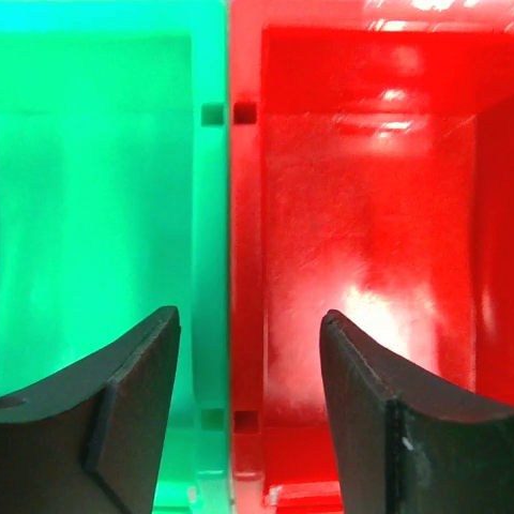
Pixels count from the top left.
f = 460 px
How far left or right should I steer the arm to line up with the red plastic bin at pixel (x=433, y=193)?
8.5 centimetres to the right
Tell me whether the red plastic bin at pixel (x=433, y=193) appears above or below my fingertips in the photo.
above
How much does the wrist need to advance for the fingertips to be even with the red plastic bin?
7.8 centimetres
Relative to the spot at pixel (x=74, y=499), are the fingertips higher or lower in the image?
higher
